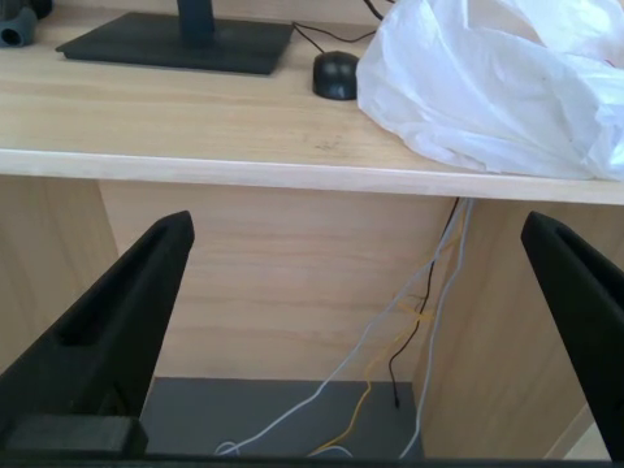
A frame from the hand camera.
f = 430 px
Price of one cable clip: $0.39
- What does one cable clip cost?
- One cable clip costs $0.39.
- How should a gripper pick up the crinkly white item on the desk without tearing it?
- Gather a good fold of the thin plastic, grip it gently and lift slowly, as the contents may be heavy or loose.
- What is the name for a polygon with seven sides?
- A heptagon
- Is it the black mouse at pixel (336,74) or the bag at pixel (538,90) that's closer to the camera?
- The bag
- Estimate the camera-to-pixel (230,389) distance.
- 1112 millimeters
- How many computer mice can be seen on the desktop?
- Just one
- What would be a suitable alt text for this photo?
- A light wooden desk with a few items on top and loose cables hanging down beneath it, seen between two black gripper fingers.
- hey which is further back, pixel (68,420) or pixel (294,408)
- Pixel (294,408)
